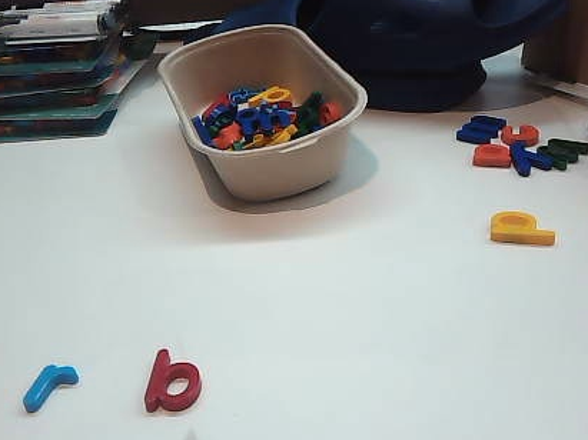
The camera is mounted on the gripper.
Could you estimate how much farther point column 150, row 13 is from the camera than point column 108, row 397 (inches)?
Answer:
Approx. 15.6 in.
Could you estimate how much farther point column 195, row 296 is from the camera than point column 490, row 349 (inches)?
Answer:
Approx. 1.8 in.
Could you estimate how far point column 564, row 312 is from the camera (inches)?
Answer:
Approx. 12.3 in.
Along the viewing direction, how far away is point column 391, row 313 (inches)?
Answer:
Approx. 12.6 in.
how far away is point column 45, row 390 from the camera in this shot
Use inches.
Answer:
Approx. 11.3 in.
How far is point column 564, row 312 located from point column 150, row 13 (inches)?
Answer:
Approx. 20.8 in.
